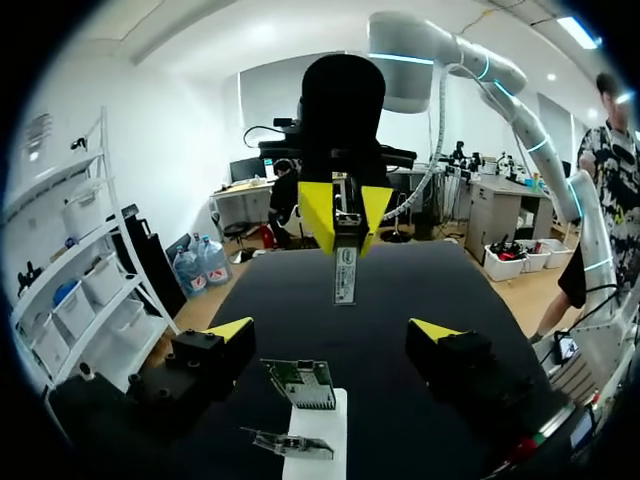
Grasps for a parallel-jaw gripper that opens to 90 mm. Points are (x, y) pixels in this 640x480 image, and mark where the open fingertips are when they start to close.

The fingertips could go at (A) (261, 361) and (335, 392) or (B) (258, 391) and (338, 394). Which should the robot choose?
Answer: A

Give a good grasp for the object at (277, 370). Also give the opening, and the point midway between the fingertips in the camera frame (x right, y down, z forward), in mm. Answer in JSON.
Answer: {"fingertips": [[261, 376], [337, 377]], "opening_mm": 81, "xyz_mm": [-32, 136, 181]}

